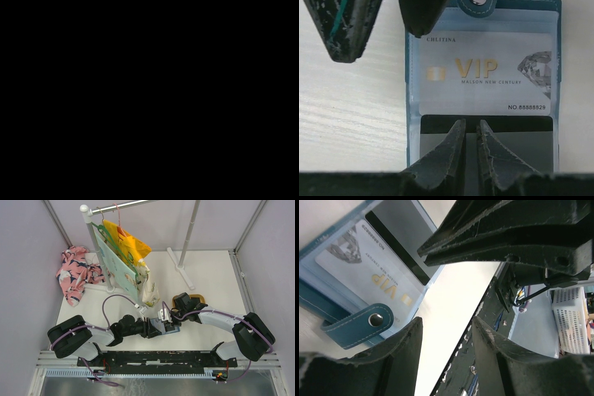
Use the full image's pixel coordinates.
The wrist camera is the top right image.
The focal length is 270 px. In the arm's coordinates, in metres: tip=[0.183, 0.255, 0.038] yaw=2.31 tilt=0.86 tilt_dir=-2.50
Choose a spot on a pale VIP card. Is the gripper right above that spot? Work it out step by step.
Pale VIP card: at (485, 72)
Where the gripper would land: (467, 119)
Offset right in the image ≈ 0.012 m
Offset up in the image ≈ 0.031 m
Image right, in the arm's axes = (cos(yaw), sin(yaw)) = (cos(2.31), sin(2.31)) = (-0.674, 0.739)
Image up, in the arm's axes = (-sin(yaw), cos(yaw)) = (-0.739, -0.674)
Move = offset right × image right + offset up × image up = 0.012 × (-0.674, 0.739) + 0.031 × (-0.739, -0.674) = (-0.031, -0.012) m
New position = tip + move = (0.183, 0.255) + (-0.031, -0.012) = (0.152, 0.243) m
Distance to move = √((-0.031)² + (-0.012)²) = 0.033 m
Lined up (within 0.02 m)? 0.033 ≥ 0.02, so no
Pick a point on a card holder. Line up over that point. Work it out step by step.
Card holder: at (522, 2)
Where the gripper would land: (467, 119)
Offset right in the image ≈ 0.037 m
Offset up in the image ≈ 0.077 m
Image right, in the arm's axes = (cos(yaw), sin(yaw)) = (cos(2.31), sin(2.31)) = (-0.674, 0.739)
Image up, in the arm's axes = (-sin(yaw), cos(yaw)) = (-0.739, -0.674)
Move = offset right × image right + offset up × image up = 0.037 × (-0.674, 0.739) + 0.077 × (-0.739, -0.674) = (-0.082, -0.025) m
New position = tip + move = (0.183, 0.255) + (-0.082, -0.025) = (0.101, 0.230) m
Distance to move = √((-0.082)² + (-0.025)²) = 0.086 m
Lined up before the move (within 0.02 m)? 0.086 ≥ 0.02, so no
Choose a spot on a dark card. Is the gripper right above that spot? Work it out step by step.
Dark card: at (522, 143)
Where the gripper would land: (467, 119)
Offset right in the image ≈ 0.035 m
Offset up in the image ≈ -0.015 m
Image right, in the arm's axes = (cos(yaw), sin(yaw)) = (cos(2.31), sin(2.31)) = (-0.674, 0.739)
Image up, in the arm's axes = (-sin(yaw), cos(yaw)) = (-0.739, -0.674)
Move = offset right × image right + offset up × image up = 0.035 × (-0.674, 0.739) + (-0.015) × (-0.739, -0.674) = (-0.013, 0.036) m
New position = tip + move = (0.183, 0.255) + (-0.013, 0.036) = (0.170, 0.291) m
Distance to move = √((-0.013)² + 0.036²) = 0.038 m
Lined up (within 0.02 m)? 0.038 ≥ 0.02, so no
